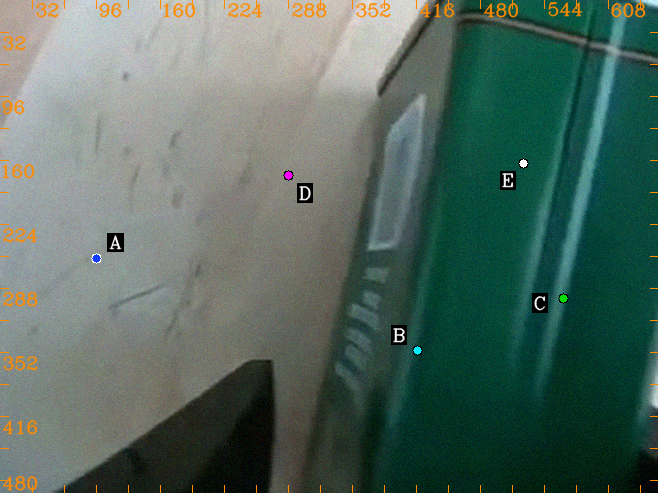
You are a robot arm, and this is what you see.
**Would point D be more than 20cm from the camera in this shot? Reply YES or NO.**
NO

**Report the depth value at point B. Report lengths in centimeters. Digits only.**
6.6

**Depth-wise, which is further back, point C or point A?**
point A

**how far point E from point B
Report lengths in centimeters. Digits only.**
2.1

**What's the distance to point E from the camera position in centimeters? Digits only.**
6.7

